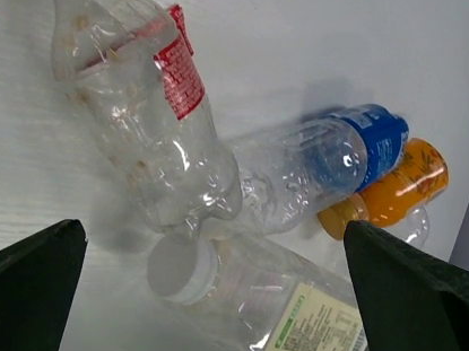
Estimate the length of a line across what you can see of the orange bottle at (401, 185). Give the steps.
Real span ≈ 12.1 cm
Edge pixels: (336, 238), (439, 155)
Apparent span = sqrt((439 - 336)^2 + (238 - 155)^2) = 132 px
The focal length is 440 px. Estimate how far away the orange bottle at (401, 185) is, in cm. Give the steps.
Depth = focal length * real span / apparent span = 440 * 12.1 / 132 = 40.3 cm
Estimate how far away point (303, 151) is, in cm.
33.9
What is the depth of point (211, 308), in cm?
26.4
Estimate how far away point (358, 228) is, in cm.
13.9
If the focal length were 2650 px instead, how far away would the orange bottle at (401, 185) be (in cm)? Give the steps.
Depth = focal length * real span / apparent span = 2650 * 12.1 / 132 = 242.9 cm
